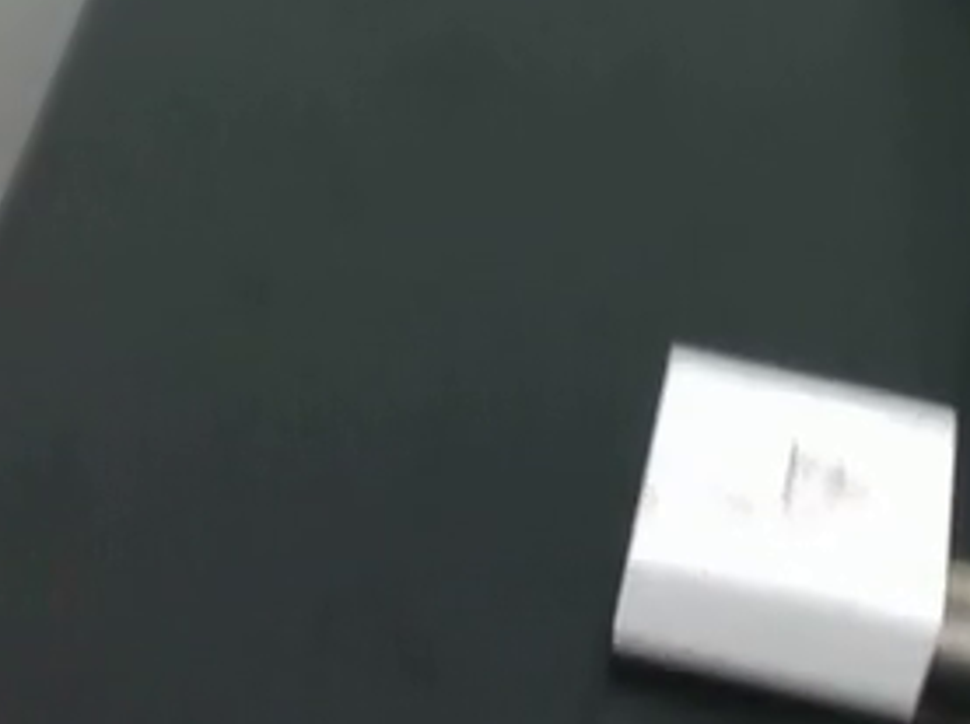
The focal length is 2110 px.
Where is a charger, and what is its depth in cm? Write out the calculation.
Position in the image: (793, 564)
Edge pixels: (802, 694), (871, 395)
Apparent span = sqrt((871 - 802)^2 + (694 - 395)^2) = 307 px
Physical span: about 5.3 cm
Distance = focal length * physical span / apparent span = 2110 * 5.3 / 307 = 36.4 cm
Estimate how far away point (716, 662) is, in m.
0.36
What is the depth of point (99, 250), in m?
0.43
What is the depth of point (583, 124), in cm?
48.3
